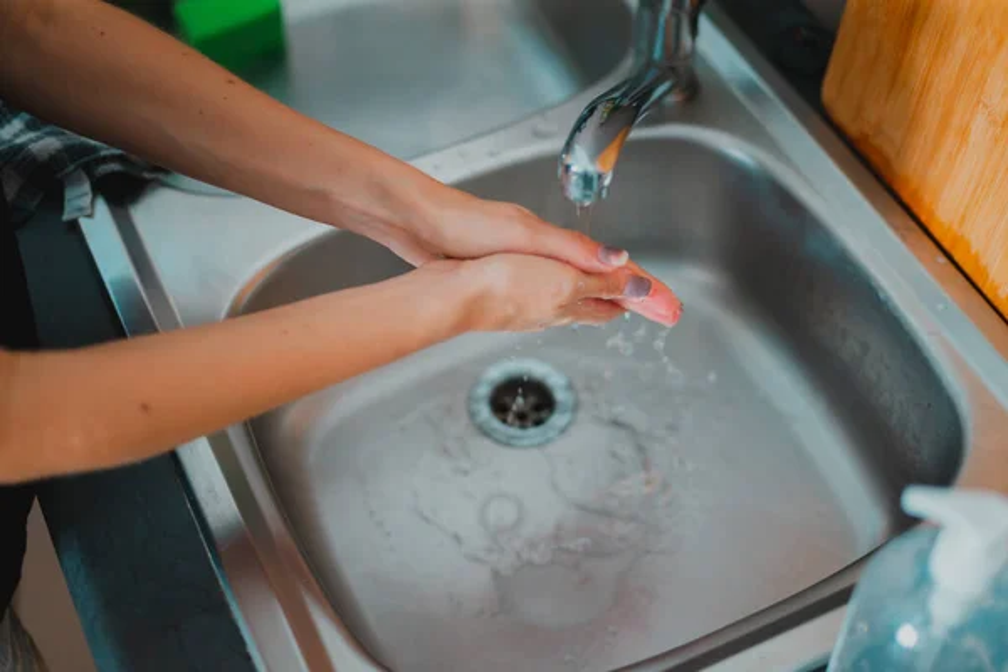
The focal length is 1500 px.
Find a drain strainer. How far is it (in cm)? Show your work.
Pixel: (521, 404)
Opposite edges: (469, 402), (573, 404)
Size in pixels = √((573 - 469)² + (404 - 402)²) = 104 px
Physical size ≈ 7.2 cm
Distance = focal length · physical size / size in pixels = 1500 · 7.2 / 104 = 103.8 cm
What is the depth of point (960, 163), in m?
0.878
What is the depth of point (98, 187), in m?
0.985
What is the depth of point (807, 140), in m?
0.993
